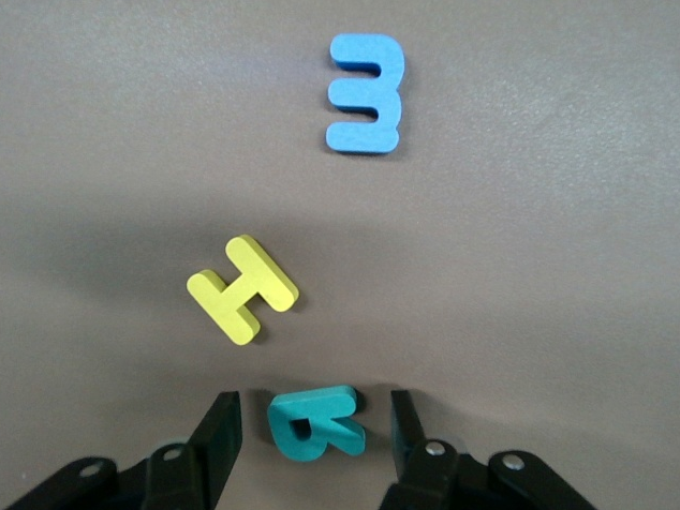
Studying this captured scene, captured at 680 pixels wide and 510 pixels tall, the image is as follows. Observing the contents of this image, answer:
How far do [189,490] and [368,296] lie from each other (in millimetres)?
84

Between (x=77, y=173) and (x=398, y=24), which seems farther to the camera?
(x=77, y=173)

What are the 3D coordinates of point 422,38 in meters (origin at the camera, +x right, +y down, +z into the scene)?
(0.027, -0.073, 0.138)

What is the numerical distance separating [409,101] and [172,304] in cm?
11.6

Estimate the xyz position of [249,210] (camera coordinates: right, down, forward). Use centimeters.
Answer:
(-3.3, -1.6, 15.3)

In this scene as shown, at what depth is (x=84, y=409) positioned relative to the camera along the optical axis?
0.567 feet

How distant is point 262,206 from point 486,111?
84 mm

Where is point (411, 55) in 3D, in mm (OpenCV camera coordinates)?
(24, -67, 139)

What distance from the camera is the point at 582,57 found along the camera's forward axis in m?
0.133

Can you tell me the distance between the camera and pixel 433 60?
139 millimetres

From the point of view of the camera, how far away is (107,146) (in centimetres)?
15.6

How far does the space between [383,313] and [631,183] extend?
95 millimetres

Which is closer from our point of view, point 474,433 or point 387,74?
point 387,74

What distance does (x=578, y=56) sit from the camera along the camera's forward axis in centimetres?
13.3

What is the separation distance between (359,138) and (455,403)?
10.3cm

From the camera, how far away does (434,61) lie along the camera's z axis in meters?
0.139

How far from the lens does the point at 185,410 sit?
167 mm

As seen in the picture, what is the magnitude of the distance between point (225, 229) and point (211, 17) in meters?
0.074

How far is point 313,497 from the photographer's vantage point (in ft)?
0.543

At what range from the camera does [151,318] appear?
0.535 ft

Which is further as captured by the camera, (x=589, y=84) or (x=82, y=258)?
(x=82, y=258)
